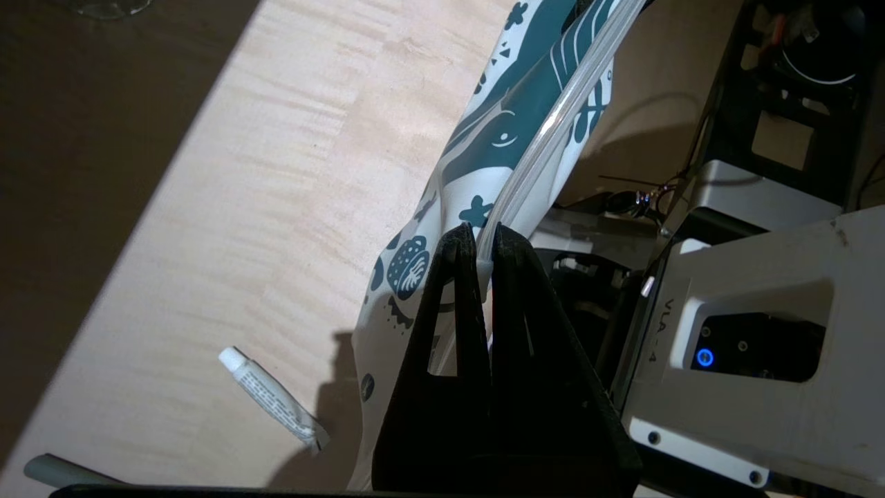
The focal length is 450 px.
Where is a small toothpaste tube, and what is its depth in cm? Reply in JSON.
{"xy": [265, 389], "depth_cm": 23.2}
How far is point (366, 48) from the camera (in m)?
0.279
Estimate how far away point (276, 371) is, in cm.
24.5
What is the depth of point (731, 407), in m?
0.287
